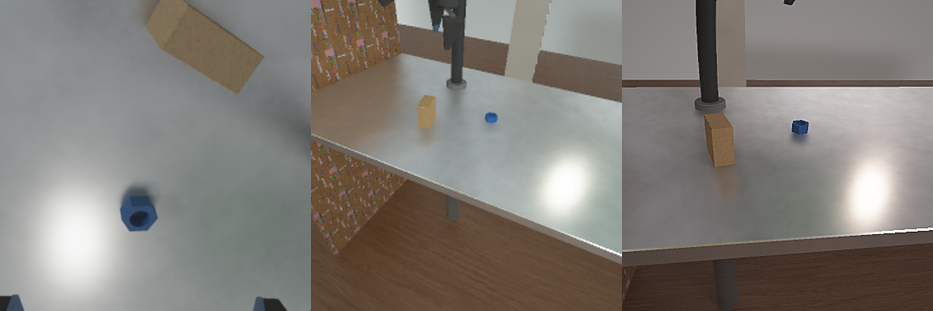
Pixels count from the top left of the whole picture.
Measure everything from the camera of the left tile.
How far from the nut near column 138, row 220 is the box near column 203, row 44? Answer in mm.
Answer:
Around 249mm.
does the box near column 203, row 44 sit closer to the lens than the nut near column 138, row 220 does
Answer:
yes
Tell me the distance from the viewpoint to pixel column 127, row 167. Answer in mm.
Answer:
Somewhere near 438mm.
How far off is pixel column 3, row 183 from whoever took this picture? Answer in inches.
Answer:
16.6in.
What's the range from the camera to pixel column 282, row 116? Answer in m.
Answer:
Its depth is about 0.439m.
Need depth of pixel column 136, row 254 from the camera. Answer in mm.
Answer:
Roughly 514mm.
